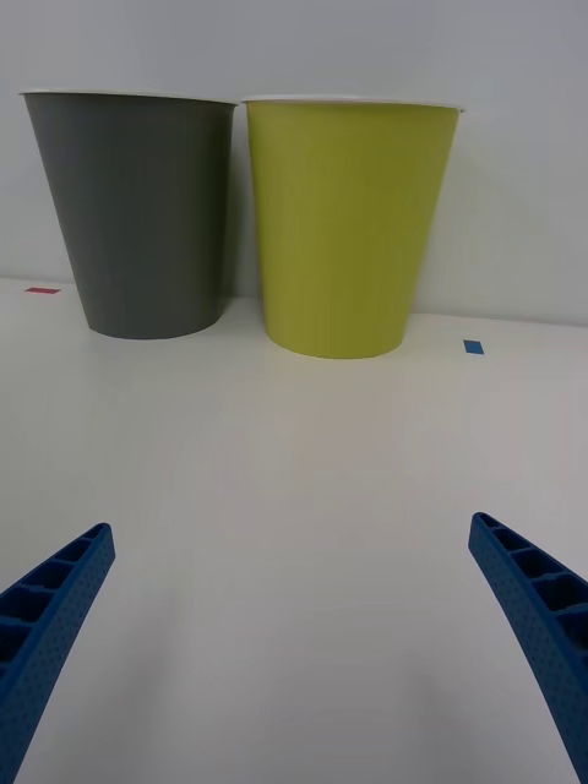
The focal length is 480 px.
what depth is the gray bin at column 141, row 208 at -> Around 0.450 m
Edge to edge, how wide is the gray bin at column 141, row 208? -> Around 0.170 m
